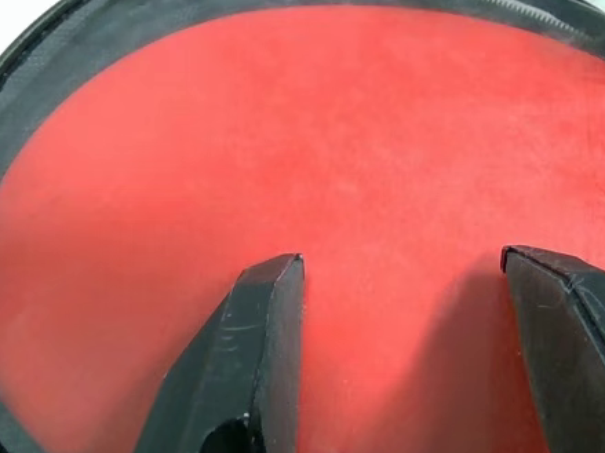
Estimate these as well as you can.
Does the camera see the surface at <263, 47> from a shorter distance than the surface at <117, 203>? No
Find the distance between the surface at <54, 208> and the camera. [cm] Approximately 11.9 cm
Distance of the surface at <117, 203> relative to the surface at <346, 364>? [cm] Approximately 6.0 cm
